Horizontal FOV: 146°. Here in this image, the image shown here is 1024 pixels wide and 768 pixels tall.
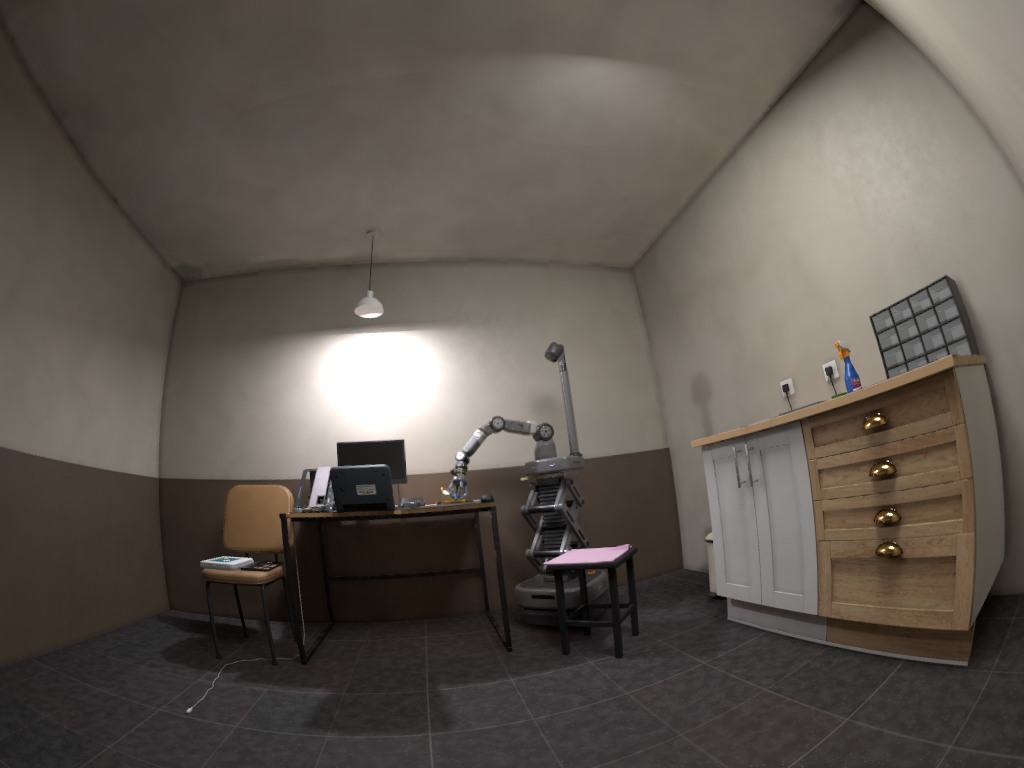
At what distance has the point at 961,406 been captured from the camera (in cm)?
55.6

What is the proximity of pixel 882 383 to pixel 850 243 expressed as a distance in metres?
0.940

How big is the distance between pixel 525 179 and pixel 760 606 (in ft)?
8.248

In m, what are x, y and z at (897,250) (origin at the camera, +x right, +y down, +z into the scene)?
(1.585, -0.549, 1.047)

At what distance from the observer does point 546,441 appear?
7.380 feet

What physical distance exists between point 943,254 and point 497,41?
198.4cm

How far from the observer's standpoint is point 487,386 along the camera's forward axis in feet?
8.949

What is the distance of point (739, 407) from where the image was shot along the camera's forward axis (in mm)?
2141

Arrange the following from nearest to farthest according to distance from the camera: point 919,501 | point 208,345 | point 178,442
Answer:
point 919,501 → point 178,442 → point 208,345

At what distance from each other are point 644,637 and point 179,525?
9.588ft

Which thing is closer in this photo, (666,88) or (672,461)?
(666,88)

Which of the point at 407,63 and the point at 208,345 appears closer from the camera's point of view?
the point at 407,63

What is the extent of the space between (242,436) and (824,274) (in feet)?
11.469

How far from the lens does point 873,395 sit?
821 millimetres

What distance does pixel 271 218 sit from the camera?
2079 millimetres

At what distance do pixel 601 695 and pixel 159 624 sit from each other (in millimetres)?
2515

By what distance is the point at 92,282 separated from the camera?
4.418 feet

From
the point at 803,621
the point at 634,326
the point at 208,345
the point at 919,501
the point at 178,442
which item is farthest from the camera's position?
the point at 634,326

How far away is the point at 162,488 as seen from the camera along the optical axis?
1999mm

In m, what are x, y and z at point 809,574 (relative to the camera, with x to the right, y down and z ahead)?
(1.049, 0.672, 1.037)

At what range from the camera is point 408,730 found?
93.4 cm

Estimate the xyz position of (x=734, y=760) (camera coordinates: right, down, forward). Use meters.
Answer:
(0.547, 0.925, 0.567)

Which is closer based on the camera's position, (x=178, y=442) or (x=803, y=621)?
(x=803, y=621)
